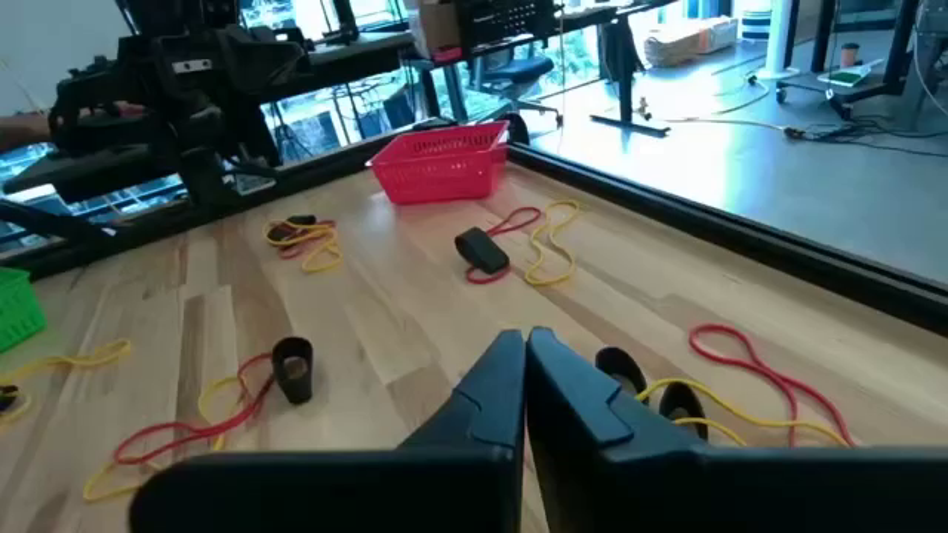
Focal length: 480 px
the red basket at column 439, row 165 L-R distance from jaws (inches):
2.4 left
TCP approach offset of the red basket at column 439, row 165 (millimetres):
441
